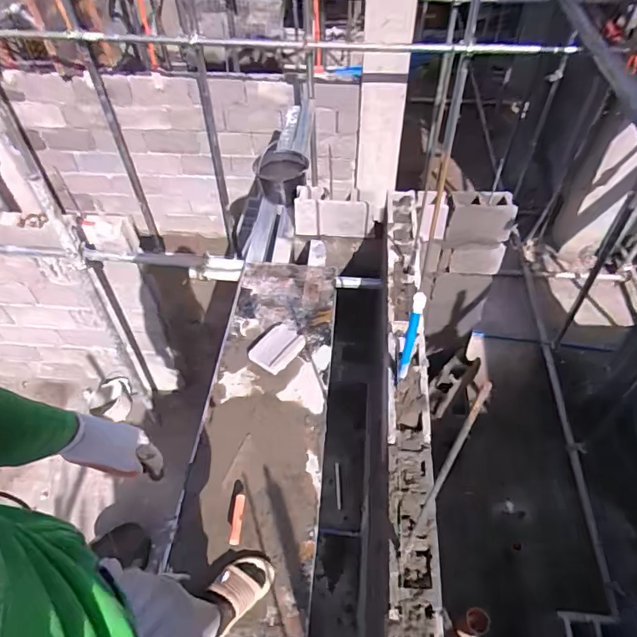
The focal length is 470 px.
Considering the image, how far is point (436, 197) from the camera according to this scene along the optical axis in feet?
6.436

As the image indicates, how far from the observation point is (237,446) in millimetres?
1501

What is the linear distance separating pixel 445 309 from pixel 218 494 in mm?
1526

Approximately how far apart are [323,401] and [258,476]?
1.046ft

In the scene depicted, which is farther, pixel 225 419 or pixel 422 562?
pixel 225 419

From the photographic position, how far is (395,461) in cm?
130.3

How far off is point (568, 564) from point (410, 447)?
1.740 metres

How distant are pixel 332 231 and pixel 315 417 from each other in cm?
88.7

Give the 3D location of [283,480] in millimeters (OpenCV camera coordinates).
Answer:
(-104, 484, 1421)

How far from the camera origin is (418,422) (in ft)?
4.483

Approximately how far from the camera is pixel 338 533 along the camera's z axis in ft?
8.670

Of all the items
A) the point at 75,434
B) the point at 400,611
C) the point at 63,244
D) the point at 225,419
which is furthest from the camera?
the point at 63,244

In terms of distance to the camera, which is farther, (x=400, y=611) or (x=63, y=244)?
(x=63, y=244)

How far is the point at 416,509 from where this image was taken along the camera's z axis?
3.957ft

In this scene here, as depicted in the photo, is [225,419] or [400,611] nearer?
[400,611]

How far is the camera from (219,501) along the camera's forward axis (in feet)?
4.513

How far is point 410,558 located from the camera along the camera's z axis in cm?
115.5

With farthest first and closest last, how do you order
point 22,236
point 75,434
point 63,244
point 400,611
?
point 22,236, point 63,244, point 400,611, point 75,434

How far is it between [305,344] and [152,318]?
1301 mm

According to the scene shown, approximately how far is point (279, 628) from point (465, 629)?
5.070 feet

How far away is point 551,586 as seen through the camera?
2396mm

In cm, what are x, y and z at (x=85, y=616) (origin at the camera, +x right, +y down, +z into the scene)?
(-17.1, 21.9, 34.9)

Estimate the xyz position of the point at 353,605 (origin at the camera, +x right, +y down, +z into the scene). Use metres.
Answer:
(0.177, 1.468, 2.426)
